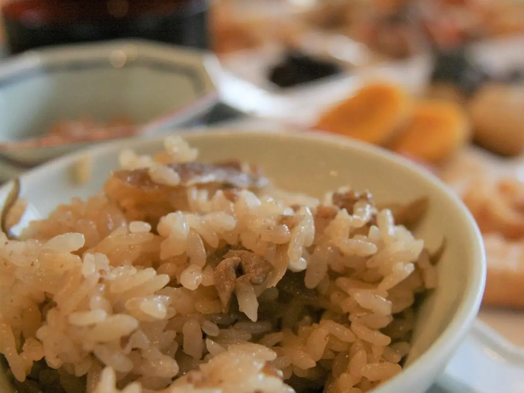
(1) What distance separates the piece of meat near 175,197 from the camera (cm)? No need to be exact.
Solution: 19 cm.
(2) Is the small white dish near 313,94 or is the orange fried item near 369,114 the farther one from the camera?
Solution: The small white dish.
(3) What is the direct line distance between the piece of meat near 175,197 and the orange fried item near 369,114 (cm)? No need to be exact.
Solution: 13 cm.
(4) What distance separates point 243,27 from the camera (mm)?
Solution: 489 mm.
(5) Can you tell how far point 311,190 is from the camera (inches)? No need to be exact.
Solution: 8 in.
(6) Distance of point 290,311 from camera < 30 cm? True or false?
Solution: True.
